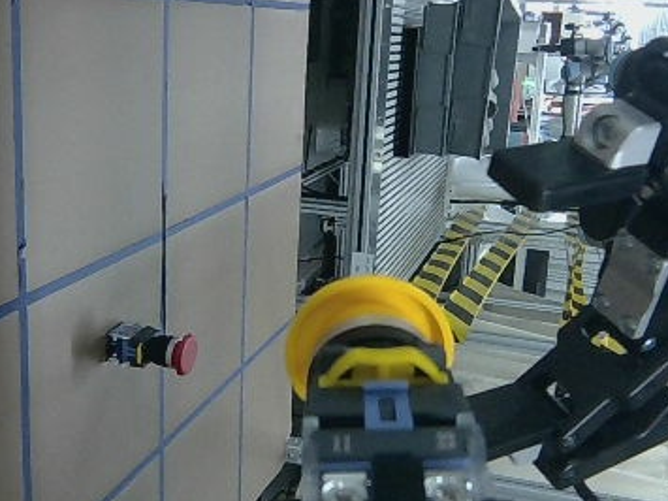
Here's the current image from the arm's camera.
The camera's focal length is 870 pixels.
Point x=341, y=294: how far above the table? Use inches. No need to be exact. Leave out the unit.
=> 14
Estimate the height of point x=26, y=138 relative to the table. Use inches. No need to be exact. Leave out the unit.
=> 0
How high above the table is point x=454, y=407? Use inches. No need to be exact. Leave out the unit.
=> 15
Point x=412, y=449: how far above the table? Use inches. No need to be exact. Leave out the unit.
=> 15
